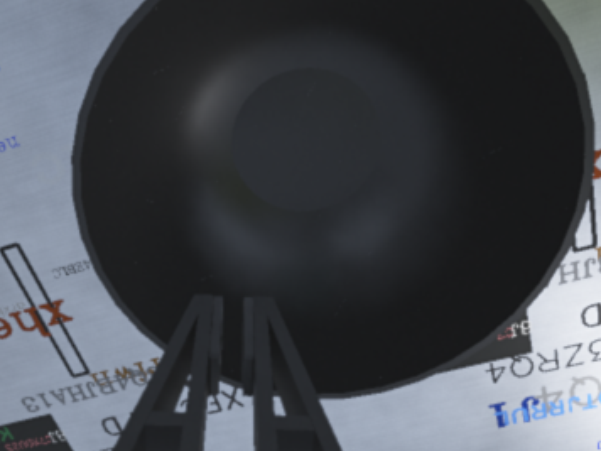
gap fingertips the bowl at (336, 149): 15.5 cm.
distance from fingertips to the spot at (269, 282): 14.9 cm.
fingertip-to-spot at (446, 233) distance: 15.7 cm.
